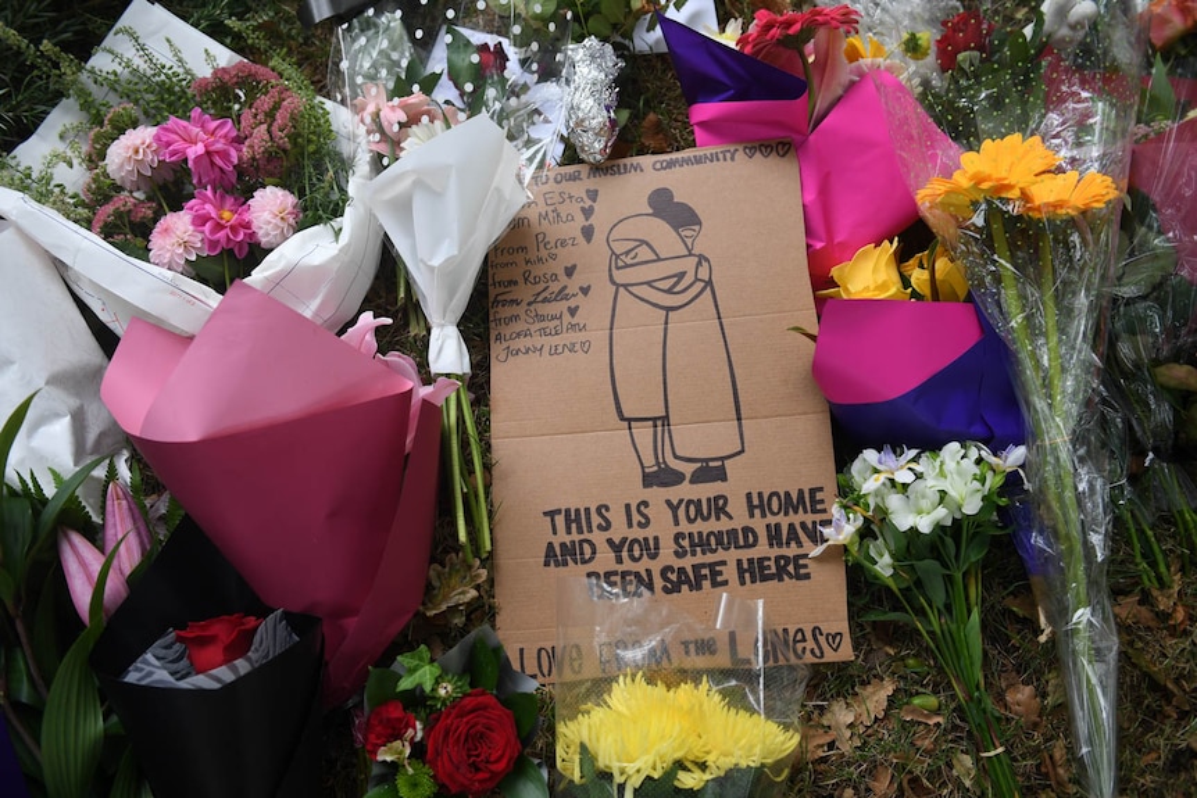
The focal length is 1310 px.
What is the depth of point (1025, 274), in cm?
128.2
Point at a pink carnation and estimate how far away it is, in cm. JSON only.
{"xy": [203, 149], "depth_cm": 137.5}
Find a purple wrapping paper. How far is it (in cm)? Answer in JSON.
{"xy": [824, 154], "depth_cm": 142.2}
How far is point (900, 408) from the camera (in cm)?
132.2
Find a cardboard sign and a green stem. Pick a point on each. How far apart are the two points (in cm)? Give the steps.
Cardboard sign: pixel (663, 400), depth ≈ 141.9 cm
Green stem: pixel (456, 469), depth ≈ 139.2 cm
Gap across the image ≈ 23.3 cm
Depth gap = 141.9 - 139.2 = 2.7 cm
Straight-line distance = √(gap across the image² + depth gap²) = √(23.3² + 2.7²) = 23.5 cm
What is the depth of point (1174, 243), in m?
1.295
